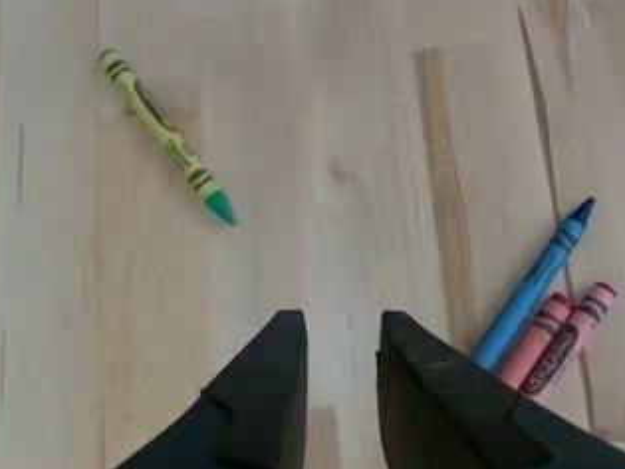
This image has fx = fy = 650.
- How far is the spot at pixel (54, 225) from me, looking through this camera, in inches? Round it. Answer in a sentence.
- The spot at pixel (54, 225) has a depth from the camera of 10 in.
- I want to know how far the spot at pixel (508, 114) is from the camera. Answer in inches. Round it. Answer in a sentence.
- The spot at pixel (508, 114) has a depth from the camera of 10 in.
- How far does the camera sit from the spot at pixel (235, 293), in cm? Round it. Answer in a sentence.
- The camera is separated from the spot at pixel (235, 293) by 25 cm.
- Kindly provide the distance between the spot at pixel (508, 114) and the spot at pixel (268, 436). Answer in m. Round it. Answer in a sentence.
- The 3D distance between the spot at pixel (508, 114) and the spot at pixel (268, 436) comes to 0.21 m.
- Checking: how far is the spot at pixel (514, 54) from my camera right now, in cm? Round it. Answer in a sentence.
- The depth of the spot at pixel (514, 54) is 26 cm.
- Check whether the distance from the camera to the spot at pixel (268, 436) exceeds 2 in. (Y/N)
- Y.
